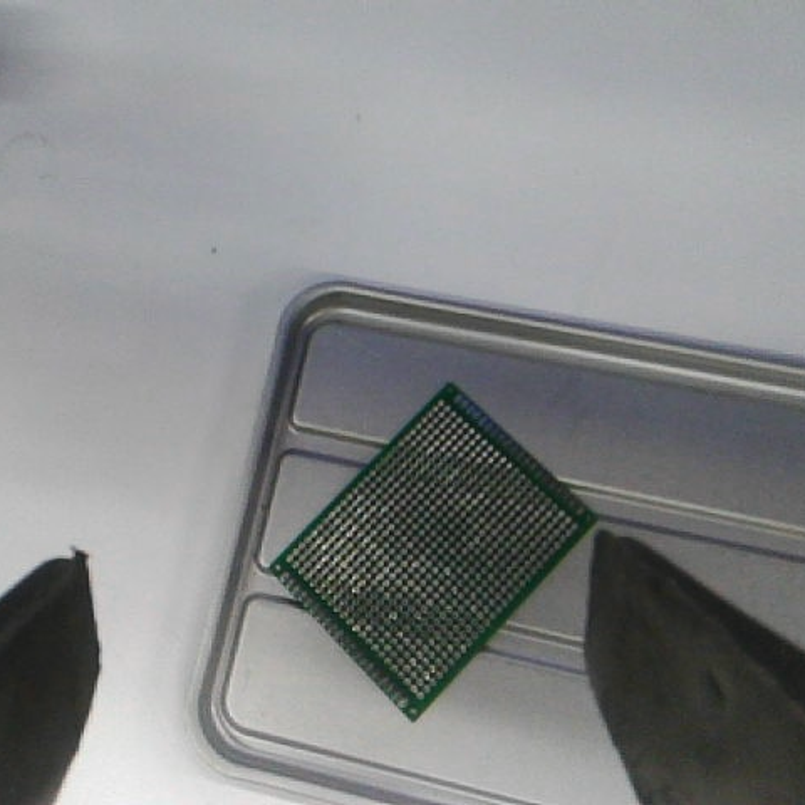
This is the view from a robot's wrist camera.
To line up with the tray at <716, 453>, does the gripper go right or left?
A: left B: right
B
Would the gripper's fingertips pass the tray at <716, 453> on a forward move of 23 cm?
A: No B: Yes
B
